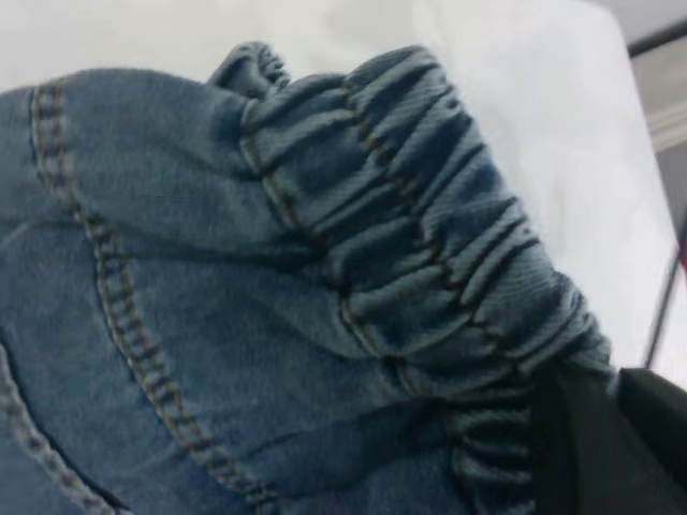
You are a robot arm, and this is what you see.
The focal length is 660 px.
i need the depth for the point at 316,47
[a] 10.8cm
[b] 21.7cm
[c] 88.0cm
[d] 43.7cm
[d] 43.7cm
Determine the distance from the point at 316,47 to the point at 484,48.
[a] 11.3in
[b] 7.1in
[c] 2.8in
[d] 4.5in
[b] 7.1in
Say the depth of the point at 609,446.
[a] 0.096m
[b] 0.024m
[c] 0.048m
[a] 0.096m
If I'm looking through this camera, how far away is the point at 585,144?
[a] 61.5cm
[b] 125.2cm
[a] 61.5cm
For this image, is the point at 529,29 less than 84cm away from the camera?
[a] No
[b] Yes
[b] Yes
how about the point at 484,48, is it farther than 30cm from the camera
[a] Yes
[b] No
[a] Yes
